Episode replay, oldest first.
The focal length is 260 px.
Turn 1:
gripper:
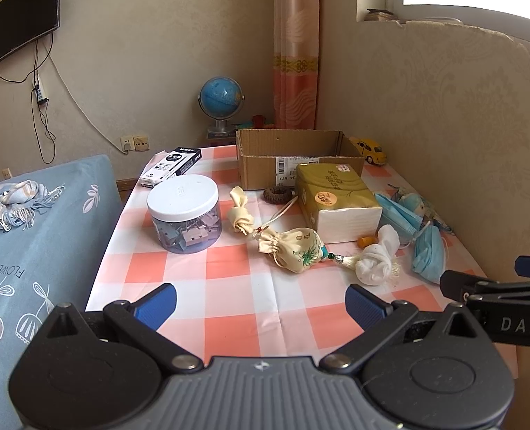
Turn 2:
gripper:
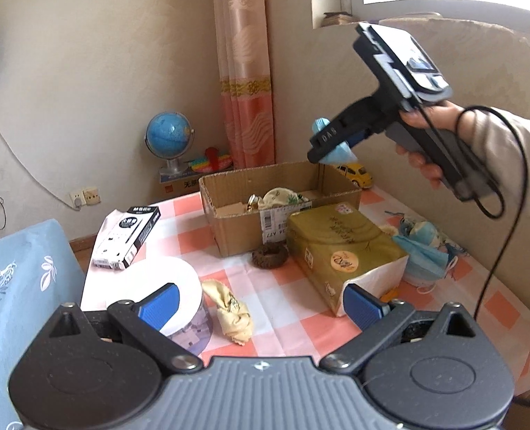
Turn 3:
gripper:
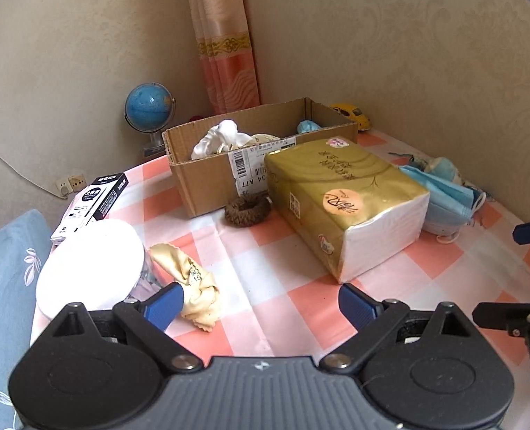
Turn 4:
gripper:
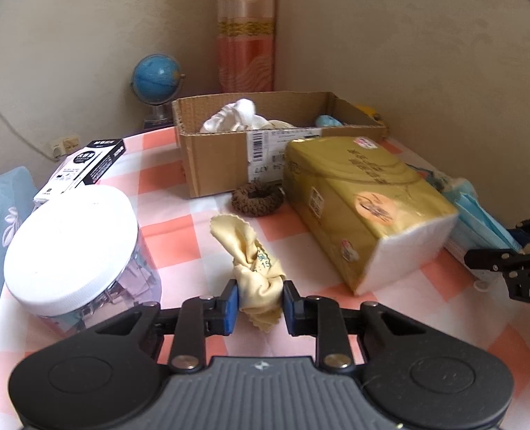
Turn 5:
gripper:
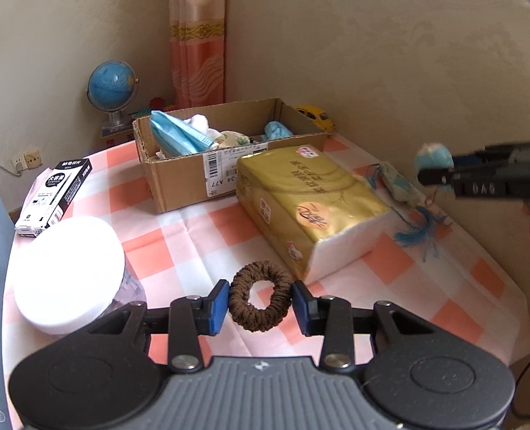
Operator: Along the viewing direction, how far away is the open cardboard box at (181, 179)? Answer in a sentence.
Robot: Looking through the camera, the open cardboard box at (181, 179) is about 0.258 metres away.
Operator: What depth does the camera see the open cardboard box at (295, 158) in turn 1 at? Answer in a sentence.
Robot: The open cardboard box at (295, 158) in turn 1 lies at roughly 0.429 metres from the camera.
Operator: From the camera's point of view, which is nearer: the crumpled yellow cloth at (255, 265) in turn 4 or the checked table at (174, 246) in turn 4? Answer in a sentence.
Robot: Measured from the camera, the closer of the crumpled yellow cloth at (255, 265) in turn 4 and the checked table at (174, 246) in turn 4 is the crumpled yellow cloth.
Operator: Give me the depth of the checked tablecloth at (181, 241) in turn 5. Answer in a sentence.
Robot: The checked tablecloth at (181, 241) in turn 5 appears at a camera distance of 0.253 metres.
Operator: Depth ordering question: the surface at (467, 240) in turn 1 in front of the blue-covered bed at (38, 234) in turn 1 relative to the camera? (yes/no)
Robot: yes
